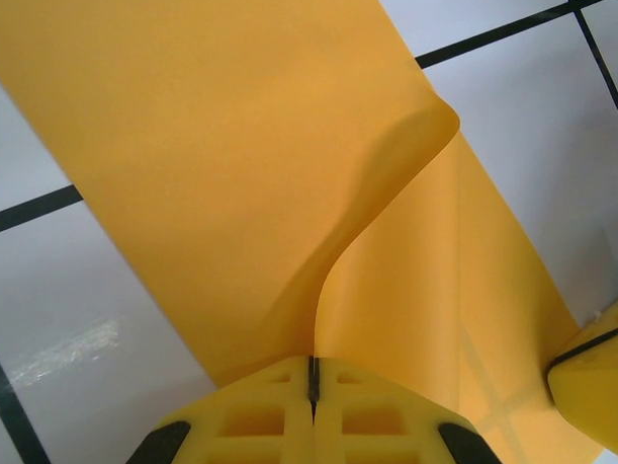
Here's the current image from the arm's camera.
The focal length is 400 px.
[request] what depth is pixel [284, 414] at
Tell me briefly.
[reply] Looking through the camera, pixel [284, 414] is about 6.7 cm away.
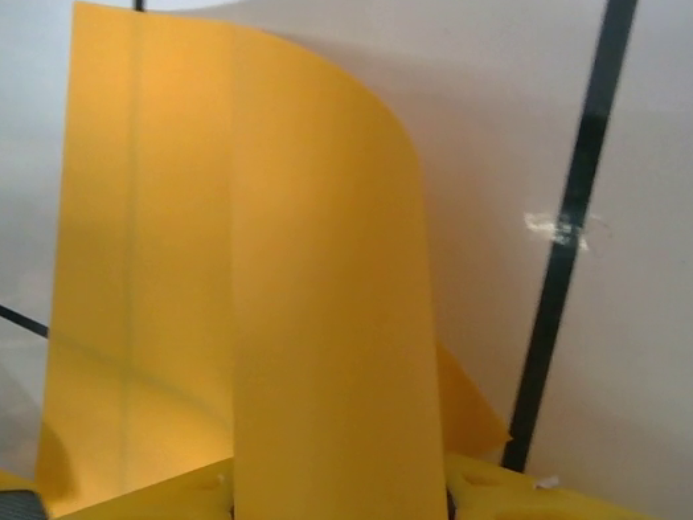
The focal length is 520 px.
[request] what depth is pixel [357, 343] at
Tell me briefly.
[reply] Looking through the camera, pixel [357, 343] is about 6.5 cm away.
